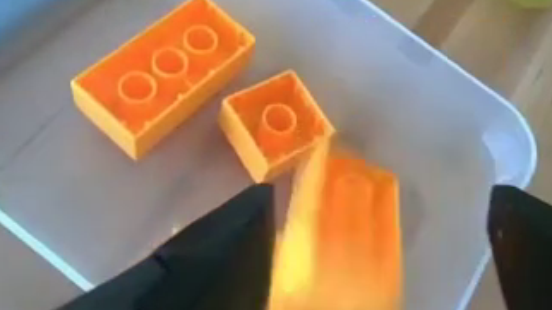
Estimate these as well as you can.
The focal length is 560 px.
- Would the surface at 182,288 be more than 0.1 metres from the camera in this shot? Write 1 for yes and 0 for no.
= 0
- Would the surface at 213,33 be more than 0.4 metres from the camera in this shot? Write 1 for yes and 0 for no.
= 0
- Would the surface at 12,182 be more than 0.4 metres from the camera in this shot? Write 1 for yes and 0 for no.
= 0
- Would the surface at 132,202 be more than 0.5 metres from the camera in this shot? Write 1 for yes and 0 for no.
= 0
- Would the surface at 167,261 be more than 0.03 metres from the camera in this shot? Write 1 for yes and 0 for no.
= 1
